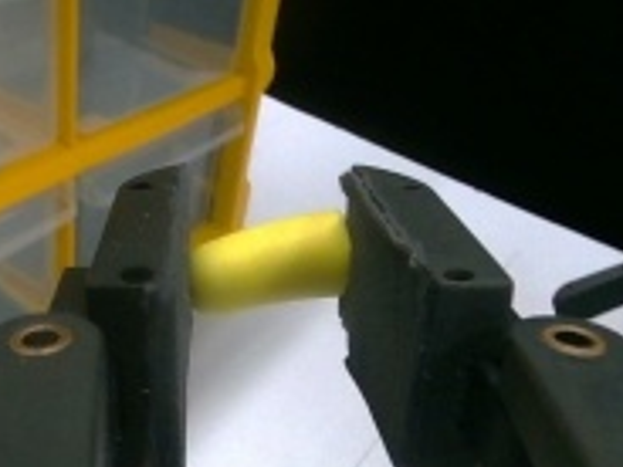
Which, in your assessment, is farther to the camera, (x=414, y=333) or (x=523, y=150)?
(x=523, y=150)

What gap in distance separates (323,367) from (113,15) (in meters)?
0.209

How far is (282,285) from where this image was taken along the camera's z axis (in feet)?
0.330

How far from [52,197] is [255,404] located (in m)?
0.144

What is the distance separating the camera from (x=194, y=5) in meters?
0.336

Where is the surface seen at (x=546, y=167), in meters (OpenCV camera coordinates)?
(0.324, -0.089, 1.088)

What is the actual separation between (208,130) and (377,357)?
0.292 meters

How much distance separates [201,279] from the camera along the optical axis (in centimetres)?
9.7

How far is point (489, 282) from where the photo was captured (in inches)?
3.33

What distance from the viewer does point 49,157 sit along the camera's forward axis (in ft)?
0.930

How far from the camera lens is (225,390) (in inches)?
14.32

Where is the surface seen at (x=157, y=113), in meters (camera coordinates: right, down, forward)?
(-0.071, -0.055, 0.335)

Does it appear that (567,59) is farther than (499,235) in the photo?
Yes

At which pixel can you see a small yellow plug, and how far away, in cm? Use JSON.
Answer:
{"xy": [269, 265], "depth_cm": 9.9}

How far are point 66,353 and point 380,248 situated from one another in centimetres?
4.3

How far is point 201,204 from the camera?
16.73 inches

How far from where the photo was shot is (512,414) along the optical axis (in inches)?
3.09

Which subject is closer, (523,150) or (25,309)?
(25,309)
